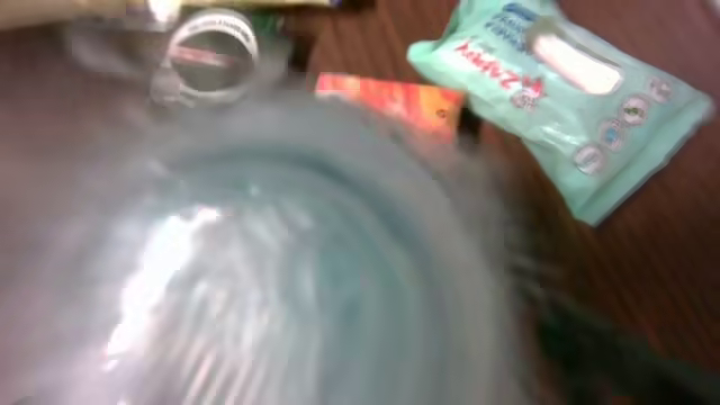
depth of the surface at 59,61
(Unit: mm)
236 mm

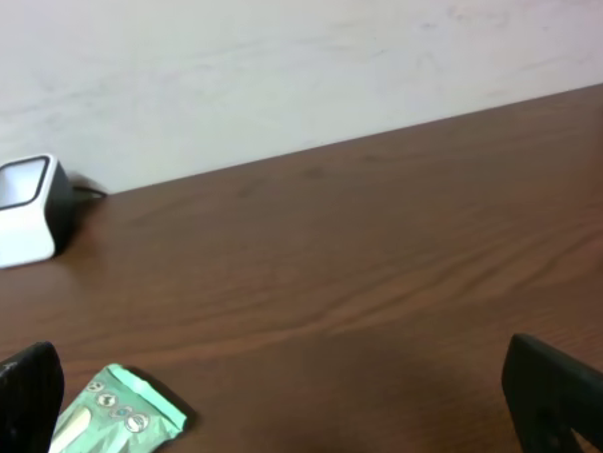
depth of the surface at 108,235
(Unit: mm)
490 mm

